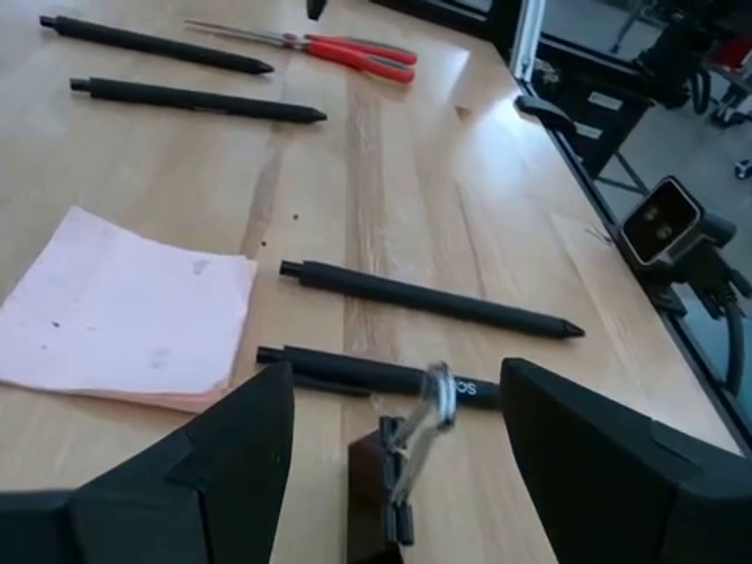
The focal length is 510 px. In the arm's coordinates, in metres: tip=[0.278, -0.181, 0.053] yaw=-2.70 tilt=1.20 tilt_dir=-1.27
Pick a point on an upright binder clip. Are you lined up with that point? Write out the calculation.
Upright binder clip: pixel (408, 461)
Spot straight below the gripper: (308, 500)
Offset right in the image ≈ 0.012 m
Offset up in the image ≈ -0.008 m (measured parallel to the ground, though from here the point appears above the landing spot)
Image right, in the arm's axes = (cos(yaw), sin(yaw)) = (cos(-2.70), sin(-2.70)) = (-0.904, -0.427)
Image up, in the arm's axes = (-sin(yaw), cos(yaw)) = (0.427, -0.904)
Move = offset right × image right + offset up × image up = 0.012 × (-0.904, -0.427) + (-0.008) × (0.427, -0.904) = (-0.014, 0.002) m
Goal = tip + move = (0.278, -0.181) + (-0.014, 0.002) = (0.264, -0.179) m
Distance to move = √((-0.014)² + 0.002²) = 0.014 m
Lined up (within 0.02 m)? 0.014 < 0.02, so yes
